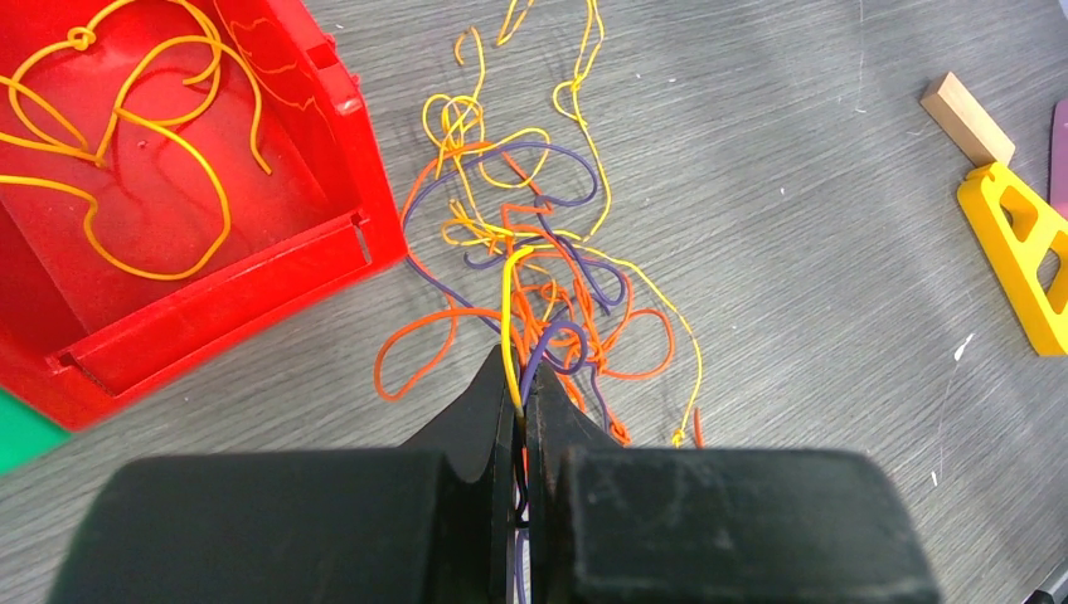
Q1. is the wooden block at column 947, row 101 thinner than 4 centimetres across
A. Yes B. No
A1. A.

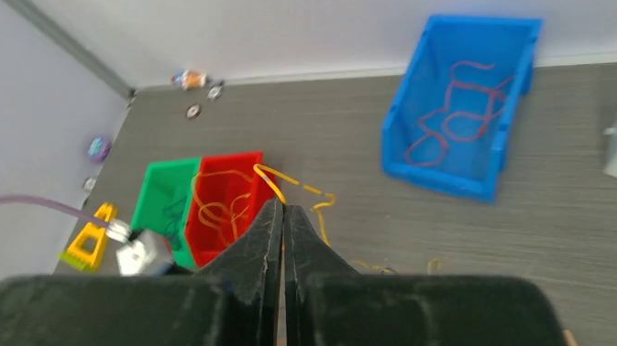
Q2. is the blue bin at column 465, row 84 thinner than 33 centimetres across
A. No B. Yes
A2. B.

